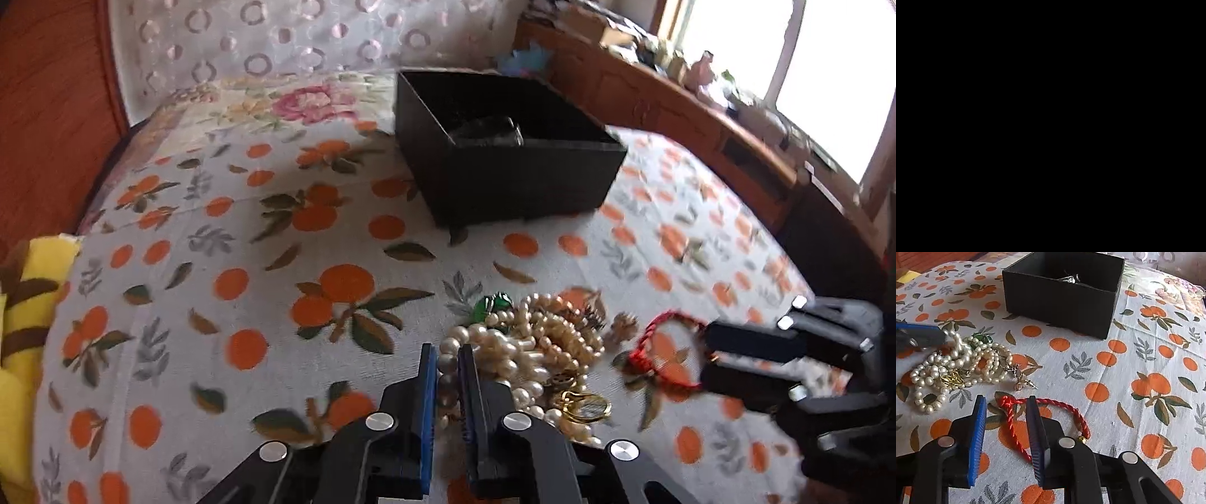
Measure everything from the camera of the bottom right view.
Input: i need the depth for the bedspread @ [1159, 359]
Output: About 206 mm
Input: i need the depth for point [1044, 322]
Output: About 237 mm
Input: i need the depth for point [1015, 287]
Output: About 213 mm
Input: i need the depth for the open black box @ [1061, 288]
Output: About 193 mm
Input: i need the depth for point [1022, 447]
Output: About 142 mm
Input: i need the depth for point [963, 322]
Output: About 232 mm
